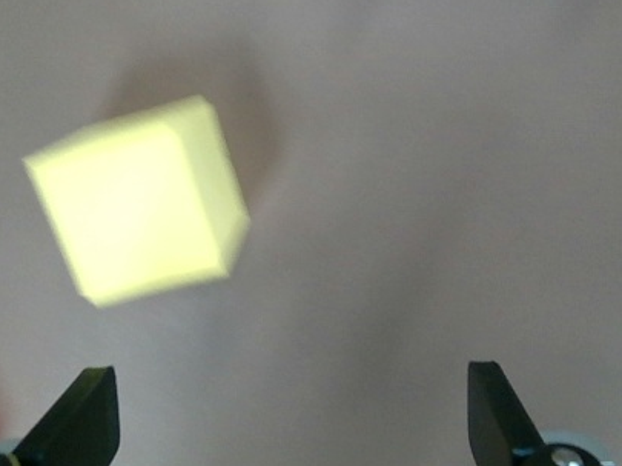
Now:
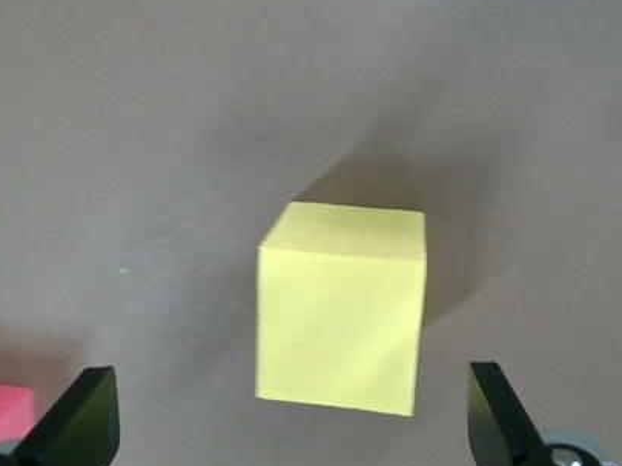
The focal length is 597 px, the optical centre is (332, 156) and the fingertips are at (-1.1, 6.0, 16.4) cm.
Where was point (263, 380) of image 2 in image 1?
[82, 284]
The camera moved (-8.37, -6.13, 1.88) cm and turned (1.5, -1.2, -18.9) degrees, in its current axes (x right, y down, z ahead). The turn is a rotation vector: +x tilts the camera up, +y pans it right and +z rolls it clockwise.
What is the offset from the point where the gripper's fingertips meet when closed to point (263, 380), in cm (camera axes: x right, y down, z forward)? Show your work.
Match in image 1: (82, 284)
Lens distortion: small
Corrected for the turn = (82, 284) rotated by (-1.5, 1.2, 18.9) degrees = (65, 213)
Disparity in x = 65 - 263 = -198 px
Pixels from centre = 65 - 332 = -267 px
Depth = (focal length · move right - pixels from centre · move ahead) / disparity = (597 · (-8.37) - (-267) · 1.88) / (-198) = (-4996.89 - (-501.96)) / (-198) = -4494.93 / (-198) = 22.7 cm
Right of the camera = (x - centre x) · depth / focal length = (263 - 332) · 22.7 / 597 = -2.6 cm
Down from the camera = (y - centre y) · depth / focal length = (380 - 156) · 22.7 / 597 = 8.5 cm
From the fingertips = (right, down, depth) - fingertips = (-2.6, 8.5, 22.7) - (-1.1, 6.0, 16.4) = (-1.5, 2.5, 6.3) cm
If I closed now, would that point be between the fingertips? no
